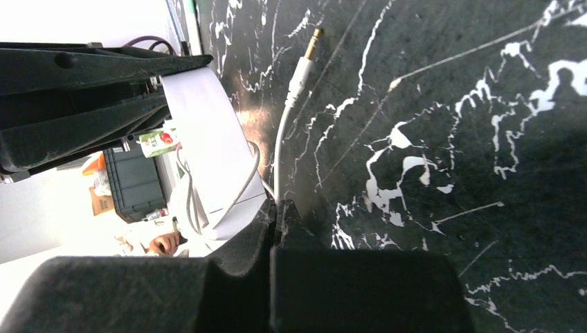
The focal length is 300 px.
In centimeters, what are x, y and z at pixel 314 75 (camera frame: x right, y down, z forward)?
(1.0, -4.8, 15.2)

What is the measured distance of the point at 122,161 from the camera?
7.439 ft

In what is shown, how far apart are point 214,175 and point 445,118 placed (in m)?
0.104

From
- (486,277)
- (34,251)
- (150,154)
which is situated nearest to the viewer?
(486,277)

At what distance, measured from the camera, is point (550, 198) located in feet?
0.229

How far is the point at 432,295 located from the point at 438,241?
8.4 centimetres

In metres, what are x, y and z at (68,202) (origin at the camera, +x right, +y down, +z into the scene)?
(-1.772, 0.255, 2.336)

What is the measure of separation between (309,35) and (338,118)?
4.4cm

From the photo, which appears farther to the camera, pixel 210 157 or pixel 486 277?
pixel 210 157

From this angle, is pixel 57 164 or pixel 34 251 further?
pixel 34 251

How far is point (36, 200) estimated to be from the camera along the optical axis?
7.510 ft

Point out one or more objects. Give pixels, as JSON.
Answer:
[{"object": "thin white cord", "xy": [277, 150]}]

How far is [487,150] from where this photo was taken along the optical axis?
8.0 cm

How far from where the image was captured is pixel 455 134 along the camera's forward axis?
0.088m

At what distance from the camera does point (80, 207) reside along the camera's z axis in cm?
234.1

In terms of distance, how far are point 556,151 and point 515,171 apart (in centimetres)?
1.0

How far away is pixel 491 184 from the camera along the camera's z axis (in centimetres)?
8.2

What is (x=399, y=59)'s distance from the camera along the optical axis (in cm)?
10.0
